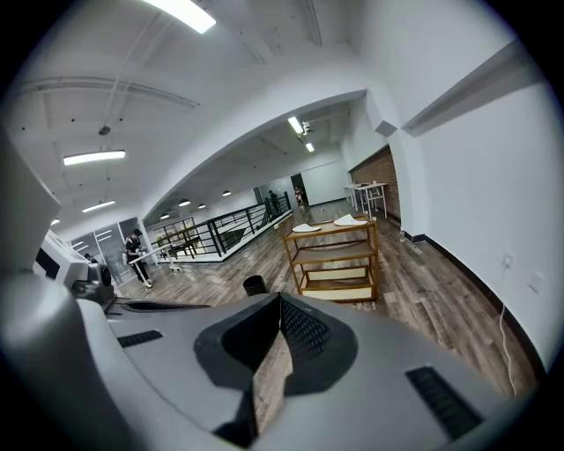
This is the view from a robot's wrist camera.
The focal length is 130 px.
* **depth offset the spot at x=295, y=163 relative to the shelf at x=340, y=255 (metres):** 4.89
* **the spot at x=374, y=236 depth value (metres):** 0.79
* **the spot at x=218, y=251 z-depth (metres):** 2.94
* **the spot at x=209, y=138 depth estimate (metres):** 2.07
* **the spot at x=217, y=304 / the shelf at x=340, y=255 distance (metres):** 1.55
